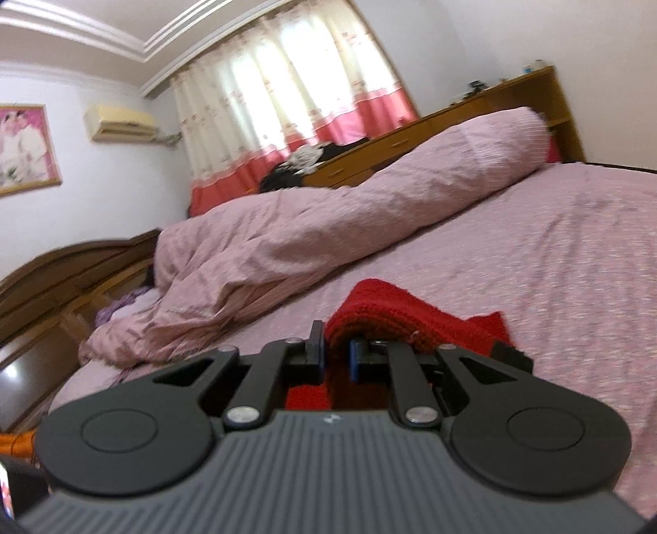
In this picture, how far from the camera is the point at column 591, row 259? Reply in plain English.
Answer: The camera is separated from the point at column 591, row 259 by 0.9ft.
The point at column 341, row 14 is how far from the point at column 391, row 84? Reply in plain English.
Answer: In the real scene, the point at column 391, row 84 and the point at column 341, row 14 are separated by 2.8ft, point to point.
Would you say the point at column 347, row 153 sits under 4ft away from the camera?
Answer: no
What is the distance between the camera and the point at column 515, row 253? Reply in plain English.
Answer: In this image, the depth of the point at column 515, row 253 is roughly 1.4ft.
The point at column 391, row 84 or the point at column 117, row 313: which one is farther away from the camera? Reply in plain English.
Answer: Of the two, the point at column 391, row 84 and the point at column 117, row 313, the farther is the point at column 391, row 84.
Compute the norm of the vector from the point at column 175, row 132 to the point at column 591, row 259. Reply in plain English.
Answer: A straight line from the point at column 175, row 132 to the point at column 591, row 259 would be 10.7ft long.
The point at column 175, row 132 or the point at column 341, row 14, farther from camera? Reply in plain English.
Answer: For the point at column 175, row 132 versus the point at column 341, row 14, the deeper object is the point at column 175, row 132.
How far apart are the point at column 347, row 153 and the point at column 515, row 253 in real space, point to point? Reply in plain English.
Answer: distance from the point at column 347, row 153 to the point at column 515, row 253 is roughly 6.7ft
